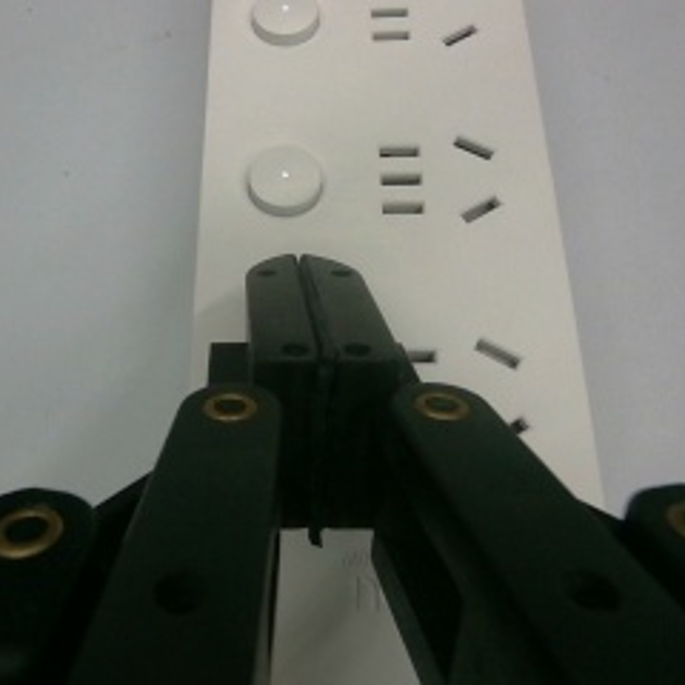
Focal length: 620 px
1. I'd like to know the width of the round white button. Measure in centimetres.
1.5 cm
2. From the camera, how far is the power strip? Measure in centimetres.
12.2 cm
